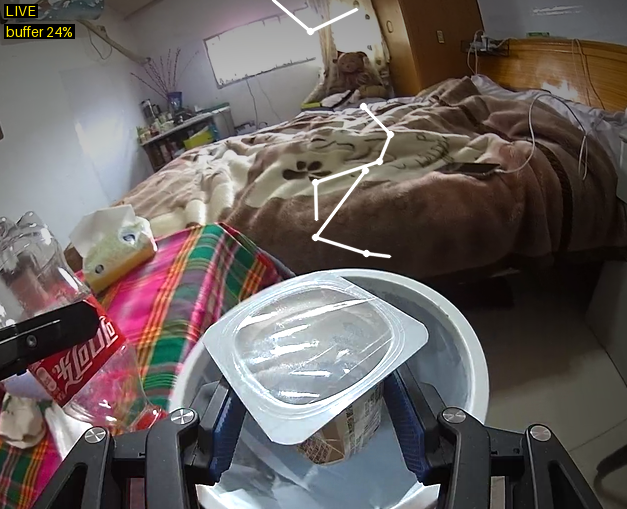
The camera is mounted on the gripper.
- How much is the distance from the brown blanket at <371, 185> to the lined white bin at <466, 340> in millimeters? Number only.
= 489
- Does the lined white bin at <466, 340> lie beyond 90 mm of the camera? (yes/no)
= yes
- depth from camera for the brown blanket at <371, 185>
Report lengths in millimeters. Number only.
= 637
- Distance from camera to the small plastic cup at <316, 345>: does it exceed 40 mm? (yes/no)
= yes
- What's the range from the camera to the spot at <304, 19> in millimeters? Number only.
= 2079
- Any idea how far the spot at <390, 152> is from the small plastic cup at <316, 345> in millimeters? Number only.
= 763
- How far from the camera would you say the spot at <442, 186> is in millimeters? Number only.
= 549
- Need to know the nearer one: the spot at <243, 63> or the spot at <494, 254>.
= spot at <494, 254>
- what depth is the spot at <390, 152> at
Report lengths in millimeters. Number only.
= 767
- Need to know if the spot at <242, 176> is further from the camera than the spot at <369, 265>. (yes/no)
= yes
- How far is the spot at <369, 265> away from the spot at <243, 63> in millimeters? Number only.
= 2577
